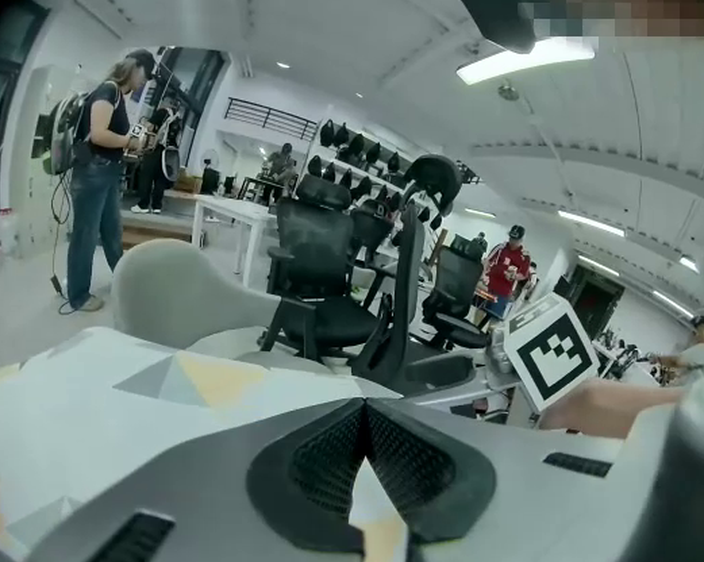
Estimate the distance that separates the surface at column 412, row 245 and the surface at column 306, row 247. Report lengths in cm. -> 84.1
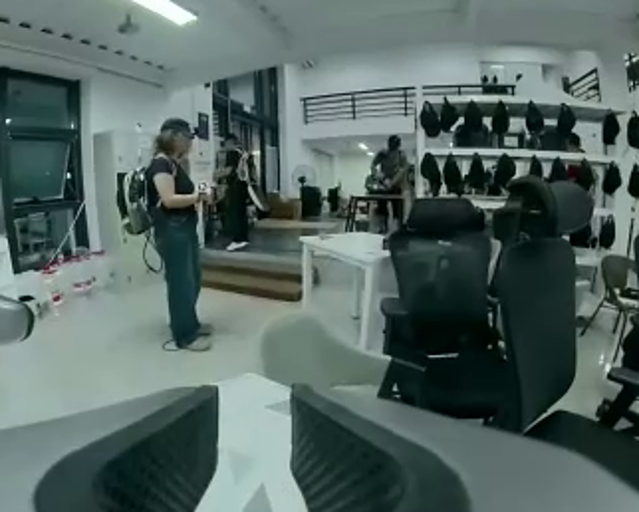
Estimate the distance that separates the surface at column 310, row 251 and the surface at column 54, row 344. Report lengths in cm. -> 220.0
